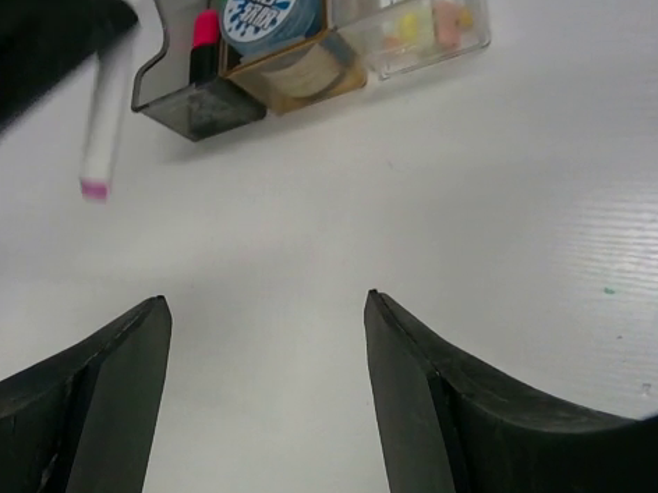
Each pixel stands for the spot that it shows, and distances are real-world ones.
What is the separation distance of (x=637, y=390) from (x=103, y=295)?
1.221 feet

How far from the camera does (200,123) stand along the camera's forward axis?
408 mm

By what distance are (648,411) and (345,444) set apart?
0.15 meters

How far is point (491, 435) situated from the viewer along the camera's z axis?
0.06m

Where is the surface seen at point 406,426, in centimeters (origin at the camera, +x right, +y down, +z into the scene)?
(1.4, 3.3, 10.1)

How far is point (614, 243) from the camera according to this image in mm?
273

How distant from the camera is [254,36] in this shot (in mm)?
332

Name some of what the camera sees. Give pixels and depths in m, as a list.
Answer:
- bins (179, 107): 0.385 m

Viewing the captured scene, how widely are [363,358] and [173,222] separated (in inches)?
7.70

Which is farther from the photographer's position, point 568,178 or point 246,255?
point 246,255

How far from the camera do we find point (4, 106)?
0.17m

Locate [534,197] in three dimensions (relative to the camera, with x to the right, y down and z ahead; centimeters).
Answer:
(10.7, -2.6, 29.7)

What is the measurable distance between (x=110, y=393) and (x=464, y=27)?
11.53 inches

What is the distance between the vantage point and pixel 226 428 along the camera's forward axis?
1.140ft

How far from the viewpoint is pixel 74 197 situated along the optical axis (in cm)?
49.9

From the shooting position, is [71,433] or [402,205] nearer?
[71,433]

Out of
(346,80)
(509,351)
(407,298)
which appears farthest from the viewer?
(346,80)

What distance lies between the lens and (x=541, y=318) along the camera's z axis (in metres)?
0.28
